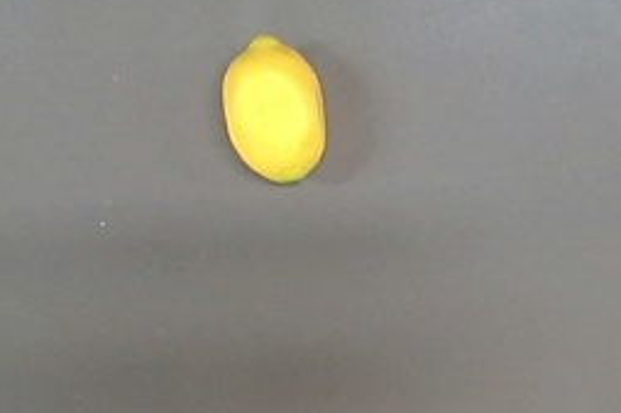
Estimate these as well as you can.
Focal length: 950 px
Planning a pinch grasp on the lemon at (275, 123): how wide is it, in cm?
approximately 5.8 cm
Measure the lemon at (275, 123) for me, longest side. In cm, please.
approximately 8.8 cm
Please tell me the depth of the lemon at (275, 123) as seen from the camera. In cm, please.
approximately 57.3 cm
